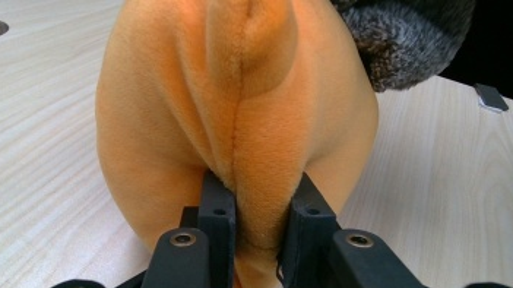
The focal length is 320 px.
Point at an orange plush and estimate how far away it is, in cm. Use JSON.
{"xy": [237, 97], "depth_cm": 7.3}
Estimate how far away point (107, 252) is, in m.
0.156
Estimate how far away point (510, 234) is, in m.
0.196
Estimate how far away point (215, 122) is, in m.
0.076
